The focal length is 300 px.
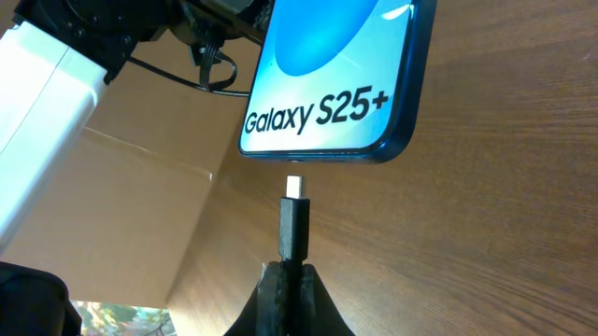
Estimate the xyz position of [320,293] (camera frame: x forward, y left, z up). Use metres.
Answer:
(0.071, -0.006, -0.030)

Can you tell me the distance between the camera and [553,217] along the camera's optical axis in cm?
25.4

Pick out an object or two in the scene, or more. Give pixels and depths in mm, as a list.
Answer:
- charger (294, 224): 95 mm
- phone (332, 85): 84 mm

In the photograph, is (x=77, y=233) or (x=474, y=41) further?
(x=77, y=233)

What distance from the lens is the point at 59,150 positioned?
0.663 ft

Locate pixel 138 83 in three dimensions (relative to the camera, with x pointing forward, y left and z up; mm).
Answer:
(740, 387, 206)

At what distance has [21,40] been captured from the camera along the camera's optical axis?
0.589ft

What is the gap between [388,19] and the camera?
0.074m

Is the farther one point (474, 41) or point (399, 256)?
point (474, 41)

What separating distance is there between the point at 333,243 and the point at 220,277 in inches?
13.21

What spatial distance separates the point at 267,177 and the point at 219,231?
8.11 inches

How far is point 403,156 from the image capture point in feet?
1.302

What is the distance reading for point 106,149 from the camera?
2.388ft

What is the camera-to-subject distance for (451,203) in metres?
0.325

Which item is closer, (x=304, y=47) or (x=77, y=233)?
(x=304, y=47)

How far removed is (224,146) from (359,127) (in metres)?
0.834

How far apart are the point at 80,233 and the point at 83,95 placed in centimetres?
67.9

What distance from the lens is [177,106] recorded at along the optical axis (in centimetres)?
79.6
